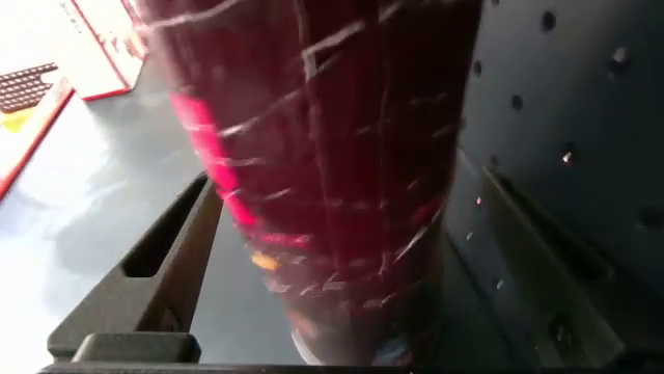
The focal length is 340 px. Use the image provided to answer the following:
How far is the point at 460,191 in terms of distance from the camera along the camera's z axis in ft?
0.587

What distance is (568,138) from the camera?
10.2 centimetres

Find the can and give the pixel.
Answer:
[332, 156]

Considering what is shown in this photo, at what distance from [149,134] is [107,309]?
0.276m

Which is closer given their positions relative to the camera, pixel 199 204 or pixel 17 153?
pixel 199 204

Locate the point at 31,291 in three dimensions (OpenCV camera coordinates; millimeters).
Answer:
(-180, 65, 201)

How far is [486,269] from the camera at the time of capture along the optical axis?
16.5 centimetres

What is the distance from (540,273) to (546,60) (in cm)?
6.7

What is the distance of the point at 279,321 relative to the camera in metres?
0.179

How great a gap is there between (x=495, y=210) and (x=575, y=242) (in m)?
0.027

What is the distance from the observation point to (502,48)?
0.125 m

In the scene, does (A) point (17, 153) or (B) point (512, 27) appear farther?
(A) point (17, 153)

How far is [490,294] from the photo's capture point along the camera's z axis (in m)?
0.164

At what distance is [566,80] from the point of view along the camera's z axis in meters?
0.099

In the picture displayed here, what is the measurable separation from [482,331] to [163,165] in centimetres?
25.4

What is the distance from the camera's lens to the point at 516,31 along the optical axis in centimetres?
11.7

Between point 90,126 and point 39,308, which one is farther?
point 90,126

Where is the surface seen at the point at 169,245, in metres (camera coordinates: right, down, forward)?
(-0.041, 0.016, 0.086)
